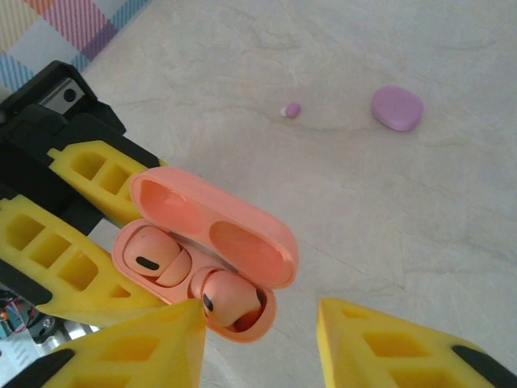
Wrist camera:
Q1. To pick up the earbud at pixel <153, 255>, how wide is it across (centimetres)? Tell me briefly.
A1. roughly 1.4 centimetres

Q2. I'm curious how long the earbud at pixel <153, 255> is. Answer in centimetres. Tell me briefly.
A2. Roughly 2.0 centimetres at its longest.

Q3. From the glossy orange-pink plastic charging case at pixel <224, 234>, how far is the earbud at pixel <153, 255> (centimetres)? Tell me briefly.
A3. 2.3 centimetres

